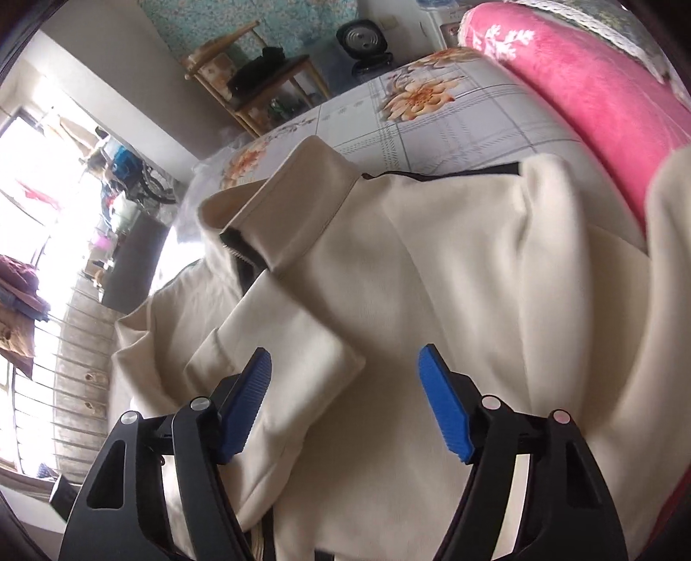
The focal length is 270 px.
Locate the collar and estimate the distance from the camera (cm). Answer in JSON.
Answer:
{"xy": [285, 203], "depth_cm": 18.0}

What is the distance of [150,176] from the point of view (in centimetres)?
144.8

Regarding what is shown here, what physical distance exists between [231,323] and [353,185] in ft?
0.430

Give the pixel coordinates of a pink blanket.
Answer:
(583, 86)

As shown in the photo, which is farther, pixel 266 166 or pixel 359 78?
pixel 359 78

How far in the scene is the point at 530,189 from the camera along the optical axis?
111 mm

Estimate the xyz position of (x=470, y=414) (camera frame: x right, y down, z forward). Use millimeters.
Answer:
(39, 40, 68)

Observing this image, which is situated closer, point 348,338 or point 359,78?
point 348,338

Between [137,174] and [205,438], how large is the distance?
6.835ft

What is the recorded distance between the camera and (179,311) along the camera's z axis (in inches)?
10.43

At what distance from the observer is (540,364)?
88mm

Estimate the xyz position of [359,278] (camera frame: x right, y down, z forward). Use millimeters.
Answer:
(10, -5, 166)

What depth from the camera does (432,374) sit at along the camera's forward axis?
3.82 inches

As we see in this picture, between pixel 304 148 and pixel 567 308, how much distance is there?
0.192m

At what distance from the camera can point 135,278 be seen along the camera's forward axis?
111.8 centimetres

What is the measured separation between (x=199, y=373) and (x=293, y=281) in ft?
0.353

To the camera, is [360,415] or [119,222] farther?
[119,222]

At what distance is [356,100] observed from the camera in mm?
291

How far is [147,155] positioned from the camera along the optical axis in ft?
3.875
